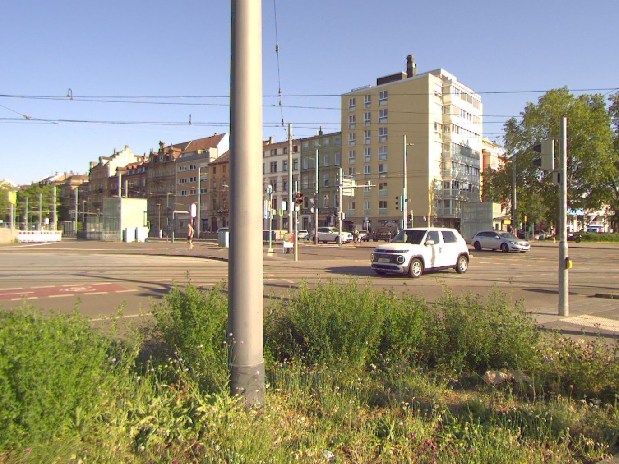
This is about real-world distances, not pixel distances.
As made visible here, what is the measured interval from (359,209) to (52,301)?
63.2 metres

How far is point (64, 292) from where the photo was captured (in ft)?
32.3

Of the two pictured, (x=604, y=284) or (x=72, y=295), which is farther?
(x=604, y=284)

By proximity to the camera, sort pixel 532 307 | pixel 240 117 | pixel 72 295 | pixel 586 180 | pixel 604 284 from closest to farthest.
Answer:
pixel 240 117 < pixel 532 307 < pixel 72 295 < pixel 604 284 < pixel 586 180

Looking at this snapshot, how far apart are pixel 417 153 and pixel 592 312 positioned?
57827 mm

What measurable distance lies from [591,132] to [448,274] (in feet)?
164

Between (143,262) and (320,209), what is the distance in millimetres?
58531

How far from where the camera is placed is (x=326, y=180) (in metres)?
74.8

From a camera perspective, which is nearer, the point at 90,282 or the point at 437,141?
the point at 90,282

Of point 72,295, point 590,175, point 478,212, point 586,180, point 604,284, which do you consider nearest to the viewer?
point 72,295

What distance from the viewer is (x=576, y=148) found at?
53.2 meters

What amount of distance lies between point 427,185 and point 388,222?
8070 mm

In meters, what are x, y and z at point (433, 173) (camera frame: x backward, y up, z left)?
(-64.60, 8.22, -18.11)

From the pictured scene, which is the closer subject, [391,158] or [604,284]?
[604,284]

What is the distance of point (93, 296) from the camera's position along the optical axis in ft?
30.9

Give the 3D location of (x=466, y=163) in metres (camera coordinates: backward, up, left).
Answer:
(-70.22, 10.47, -24.95)

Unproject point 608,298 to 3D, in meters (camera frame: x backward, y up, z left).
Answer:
(-9.48, -1.37, -6.39)

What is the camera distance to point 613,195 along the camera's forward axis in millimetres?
50447

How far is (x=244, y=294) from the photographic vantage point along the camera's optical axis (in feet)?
32.1

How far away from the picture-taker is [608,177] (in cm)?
6269

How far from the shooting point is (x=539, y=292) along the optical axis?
34.4 ft

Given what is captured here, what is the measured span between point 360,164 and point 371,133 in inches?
195

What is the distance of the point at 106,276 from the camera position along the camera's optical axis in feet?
43.0
